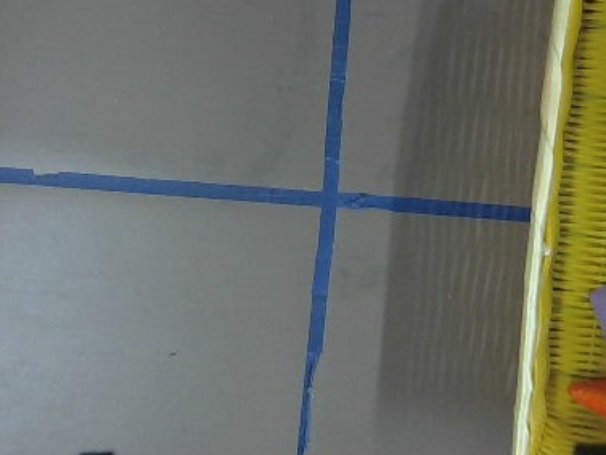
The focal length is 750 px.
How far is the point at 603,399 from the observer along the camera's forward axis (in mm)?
467

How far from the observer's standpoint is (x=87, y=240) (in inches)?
18.67

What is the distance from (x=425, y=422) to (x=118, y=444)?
0.662 feet

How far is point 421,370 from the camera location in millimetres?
495

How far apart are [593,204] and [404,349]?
0.498ft

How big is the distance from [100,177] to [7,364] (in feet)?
0.447

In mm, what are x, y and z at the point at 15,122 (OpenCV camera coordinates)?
(-181, -66, 463)

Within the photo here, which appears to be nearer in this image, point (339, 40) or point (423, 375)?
point (339, 40)

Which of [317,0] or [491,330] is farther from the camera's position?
[491,330]

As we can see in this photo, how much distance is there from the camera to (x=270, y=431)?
49.5 cm

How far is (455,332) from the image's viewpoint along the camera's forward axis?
0.493 metres

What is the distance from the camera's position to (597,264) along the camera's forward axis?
1.584ft

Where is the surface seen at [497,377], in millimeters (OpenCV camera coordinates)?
(128, 98, 498)

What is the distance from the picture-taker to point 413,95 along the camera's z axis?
0.472 m

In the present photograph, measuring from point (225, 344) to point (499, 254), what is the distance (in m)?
0.186

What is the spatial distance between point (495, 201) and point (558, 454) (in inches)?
6.21

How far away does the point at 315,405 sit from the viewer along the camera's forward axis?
494mm

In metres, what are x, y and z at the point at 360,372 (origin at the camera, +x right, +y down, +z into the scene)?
(0.038, 0.094, 0.493)

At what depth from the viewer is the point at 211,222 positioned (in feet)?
1.562

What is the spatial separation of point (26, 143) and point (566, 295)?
13.99 inches
